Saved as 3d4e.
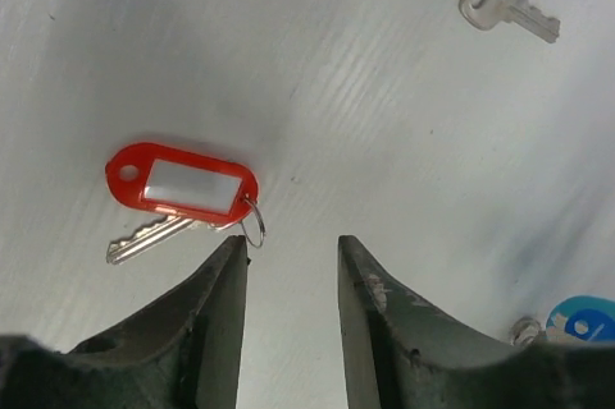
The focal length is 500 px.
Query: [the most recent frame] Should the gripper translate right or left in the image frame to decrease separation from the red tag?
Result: left
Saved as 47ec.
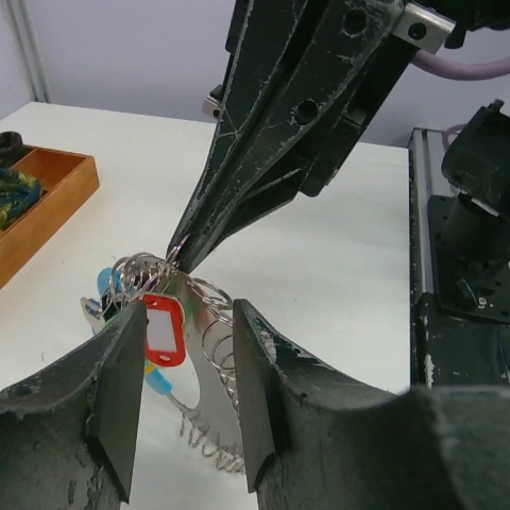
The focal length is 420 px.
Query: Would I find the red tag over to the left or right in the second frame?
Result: left
